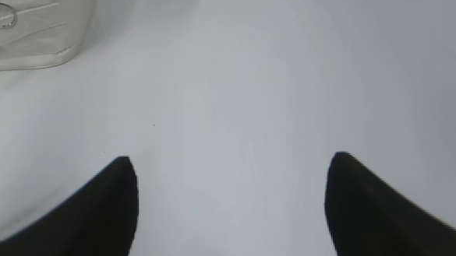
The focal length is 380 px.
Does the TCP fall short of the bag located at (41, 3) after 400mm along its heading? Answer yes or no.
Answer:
No
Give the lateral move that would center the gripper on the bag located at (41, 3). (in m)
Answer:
left: 0.176
